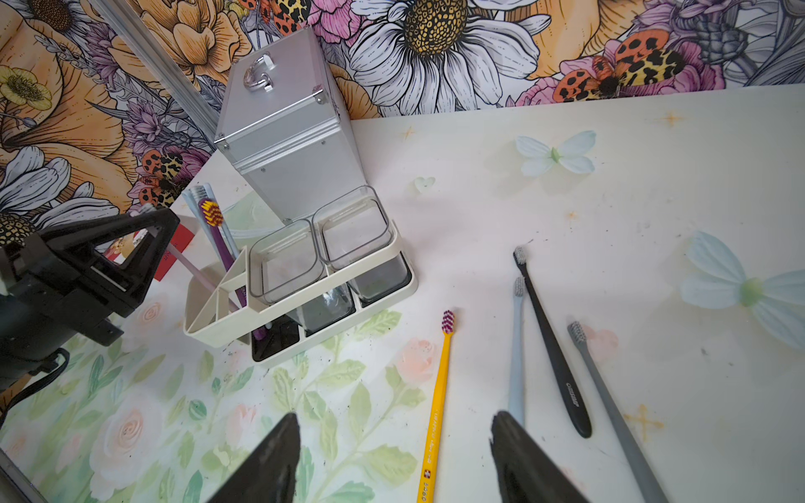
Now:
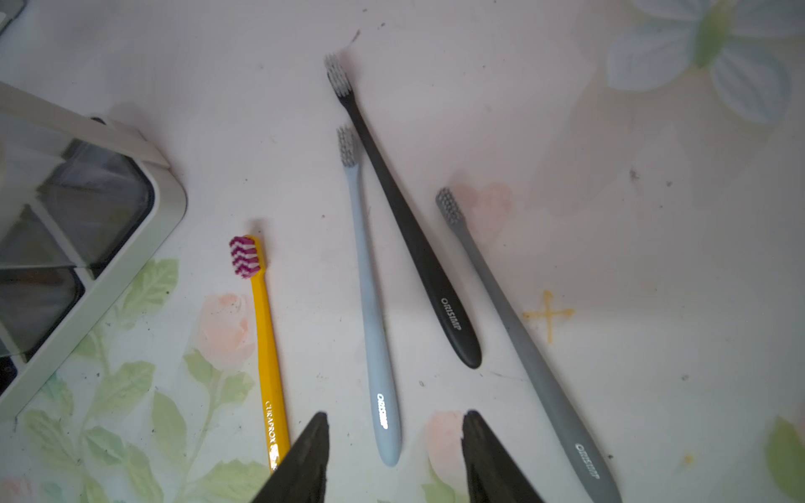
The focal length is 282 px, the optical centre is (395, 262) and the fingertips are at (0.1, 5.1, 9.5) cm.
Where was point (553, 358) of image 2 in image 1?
[648, 454]
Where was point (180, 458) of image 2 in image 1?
[358, 431]
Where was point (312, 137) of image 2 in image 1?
[495, 278]
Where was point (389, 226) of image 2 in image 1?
[535, 333]
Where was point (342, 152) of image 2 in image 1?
[515, 288]
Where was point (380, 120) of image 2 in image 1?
[539, 280]
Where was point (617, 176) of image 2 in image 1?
[692, 349]
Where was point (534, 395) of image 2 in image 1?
[631, 476]
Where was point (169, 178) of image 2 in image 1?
[414, 274]
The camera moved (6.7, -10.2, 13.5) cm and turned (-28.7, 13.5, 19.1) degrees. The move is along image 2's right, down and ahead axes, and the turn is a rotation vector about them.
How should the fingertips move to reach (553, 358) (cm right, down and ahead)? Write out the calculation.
In image 1: (648, 454)
Lens distortion: small, but non-square pixels can throw off triangulation
Estimated depth ~ 15.7 cm
Right of the camera ~ 8.9 cm
Down from the camera ~ 5.0 cm
From the fingertips = (right, down, depth) - fingertips = (8.9, 5.0, 15.7) - (0.1, 5.1, 9.5) = (8.8, -0.1, 6.2) cm
Between the fingers? no
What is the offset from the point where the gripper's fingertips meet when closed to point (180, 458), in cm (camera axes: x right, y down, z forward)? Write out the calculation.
In image 1: (358, 431)
Lens distortion: small
With the camera's turn undone = (358, 431) rotated by (28.7, -13.5, -19.1) degrees = (328, 290)
Parallax in y = 290 - 458 = -168 px
Pixels from centre = 290 - 262 = 28 px
Depth = (focal length * move down - pixels from centre * move ahead) / parallax = (282 * (-10.2) - 28 * 13.5) / (-168) = (-2876.4 - 378) / (-168) = -3254.4 / (-168) = 19.4 cm
Right of the camera ~ -14.9 cm
Down from the camera ~ 12.6 cm
From the fingertips = (right, down, depth) - fingertips = (-14.9, 12.6, 19.4) - (0.1, 5.1, 9.5) = (-15.0, 7.5, 9.9) cm
Between the fingers? no
